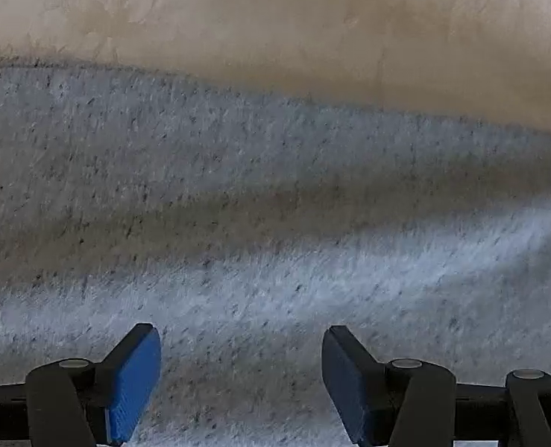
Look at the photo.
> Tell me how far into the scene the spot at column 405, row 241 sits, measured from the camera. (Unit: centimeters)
24.4 cm.
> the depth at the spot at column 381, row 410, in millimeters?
98 mm.
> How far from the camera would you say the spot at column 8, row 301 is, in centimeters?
22.5 cm.
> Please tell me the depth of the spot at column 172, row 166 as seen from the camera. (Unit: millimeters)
252 mm.
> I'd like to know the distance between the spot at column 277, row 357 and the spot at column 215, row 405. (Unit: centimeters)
3.3 cm.
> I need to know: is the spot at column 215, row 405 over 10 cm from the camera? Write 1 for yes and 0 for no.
1
